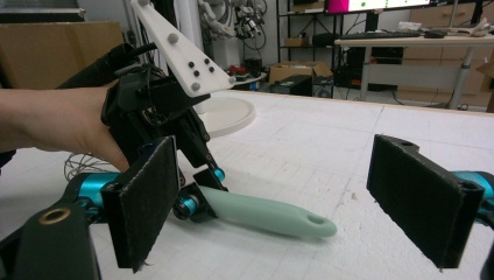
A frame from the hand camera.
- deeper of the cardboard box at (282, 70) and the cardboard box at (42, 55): The cardboard box at (282, 70).
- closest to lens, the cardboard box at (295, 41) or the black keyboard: The black keyboard.
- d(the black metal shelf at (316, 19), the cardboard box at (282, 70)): 873 mm.
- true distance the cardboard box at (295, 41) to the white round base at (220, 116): 2793 mm.
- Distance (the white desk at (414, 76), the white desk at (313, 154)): 1774 mm.
